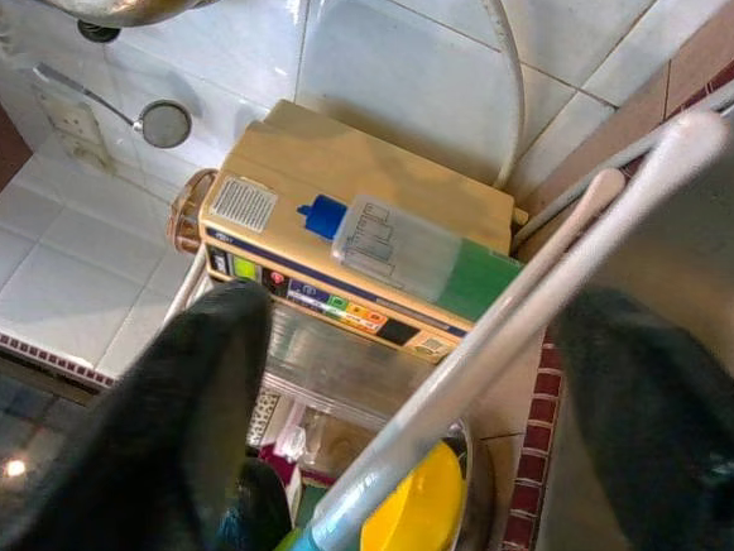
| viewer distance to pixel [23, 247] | 0.96 m. |
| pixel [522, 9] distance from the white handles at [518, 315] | 0.34 m. |
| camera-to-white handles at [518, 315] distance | 0.09 m. |
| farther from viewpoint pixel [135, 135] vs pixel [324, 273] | Pixel [135, 135]. |
